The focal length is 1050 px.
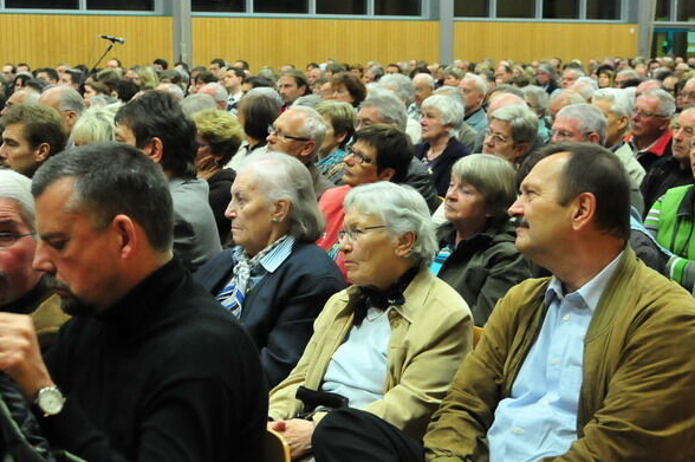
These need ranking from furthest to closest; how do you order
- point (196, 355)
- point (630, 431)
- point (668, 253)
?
point (668, 253) → point (630, 431) → point (196, 355)

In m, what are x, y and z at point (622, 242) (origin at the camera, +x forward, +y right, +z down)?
(2.44, 0.63, 0.03)

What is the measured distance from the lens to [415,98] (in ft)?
32.5

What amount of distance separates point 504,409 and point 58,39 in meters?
14.3

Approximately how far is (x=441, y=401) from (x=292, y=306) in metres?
0.67

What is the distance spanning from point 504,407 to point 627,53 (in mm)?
21085

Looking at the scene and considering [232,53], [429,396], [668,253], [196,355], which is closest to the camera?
[196,355]

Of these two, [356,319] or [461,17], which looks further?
[461,17]

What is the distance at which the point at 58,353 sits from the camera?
1.98 m

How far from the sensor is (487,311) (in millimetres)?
3459

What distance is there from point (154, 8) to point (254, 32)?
5.80ft

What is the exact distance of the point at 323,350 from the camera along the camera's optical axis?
3043 millimetres

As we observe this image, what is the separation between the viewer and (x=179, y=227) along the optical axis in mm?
3983

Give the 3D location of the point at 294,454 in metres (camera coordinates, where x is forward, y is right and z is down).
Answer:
(2.71, -0.14, 0.58)

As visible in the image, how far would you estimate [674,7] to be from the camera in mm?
23346

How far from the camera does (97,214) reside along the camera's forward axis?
6.08 feet

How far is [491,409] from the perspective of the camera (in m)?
2.56

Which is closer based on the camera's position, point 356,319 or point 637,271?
point 637,271

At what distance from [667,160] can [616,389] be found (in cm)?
403

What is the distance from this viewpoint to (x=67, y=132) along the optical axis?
527 cm

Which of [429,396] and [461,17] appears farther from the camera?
[461,17]

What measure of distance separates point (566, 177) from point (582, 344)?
1.25ft

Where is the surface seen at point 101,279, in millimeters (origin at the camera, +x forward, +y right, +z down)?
(1853, -440, 87)
